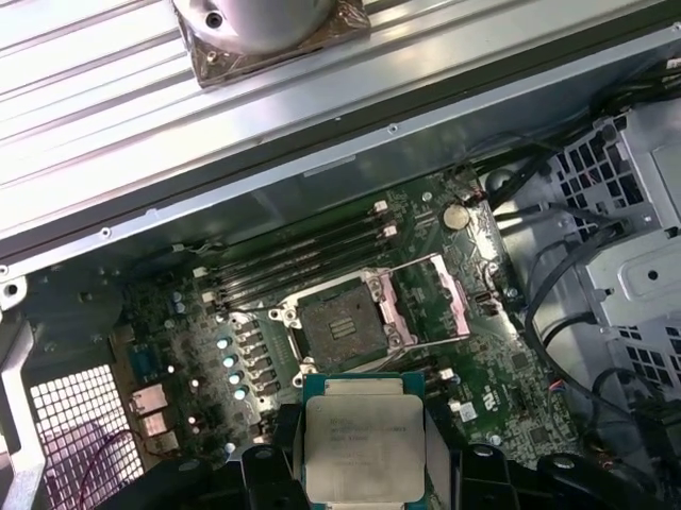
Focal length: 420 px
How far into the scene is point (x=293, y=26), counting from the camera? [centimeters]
34.3 cm
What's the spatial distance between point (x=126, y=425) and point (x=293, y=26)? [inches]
13.0 in
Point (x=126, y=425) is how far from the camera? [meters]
0.291 m
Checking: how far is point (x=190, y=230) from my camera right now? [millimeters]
268 mm
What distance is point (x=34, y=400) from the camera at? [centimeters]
22.4 cm
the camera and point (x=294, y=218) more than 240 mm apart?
yes
